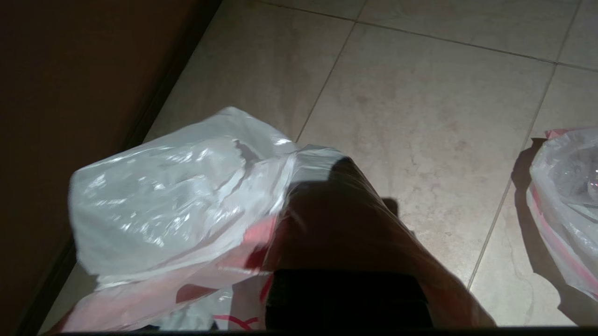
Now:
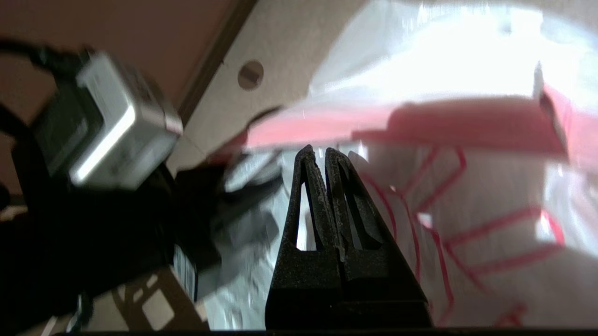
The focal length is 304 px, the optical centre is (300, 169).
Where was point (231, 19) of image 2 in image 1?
[130, 135]
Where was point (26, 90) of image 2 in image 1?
out of view
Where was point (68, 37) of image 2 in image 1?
out of view
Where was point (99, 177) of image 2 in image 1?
out of view
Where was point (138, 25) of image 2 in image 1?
[15, 156]
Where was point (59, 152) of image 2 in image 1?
out of view
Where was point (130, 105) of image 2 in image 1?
out of view
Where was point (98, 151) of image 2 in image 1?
out of view
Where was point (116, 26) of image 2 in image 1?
out of view
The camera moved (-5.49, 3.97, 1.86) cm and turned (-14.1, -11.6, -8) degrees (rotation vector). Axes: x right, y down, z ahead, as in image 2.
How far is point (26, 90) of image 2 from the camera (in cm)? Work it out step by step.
Match in image 1: out of view, so can't triangulate
Depth by eye ≈ 45.2 cm
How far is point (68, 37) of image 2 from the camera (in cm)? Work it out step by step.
Match in image 1: out of view, so can't triangulate
Depth by eye ≈ 41.8 cm
